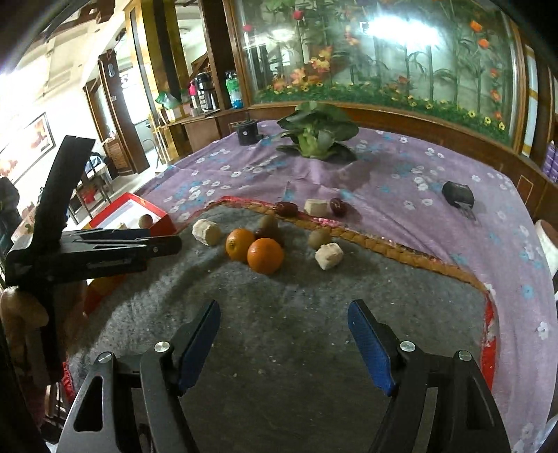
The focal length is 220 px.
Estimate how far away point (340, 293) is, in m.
0.183
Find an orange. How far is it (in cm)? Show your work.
Position in the image: (266, 255)
Edges: (249, 248), (281, 264)
Apparent size = sqrt((281 - 249)^2 + (264 - 248)^2) = 36 px
Actual size: about 3.2 cm
Depth = focal length * actual size / apparent size = 220 * 3.2 / 36 = 19.6 cm
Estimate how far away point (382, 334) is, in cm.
7.9
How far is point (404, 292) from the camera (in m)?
0.170
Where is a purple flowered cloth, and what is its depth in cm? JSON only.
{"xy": [392, 187], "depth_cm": 29.8}
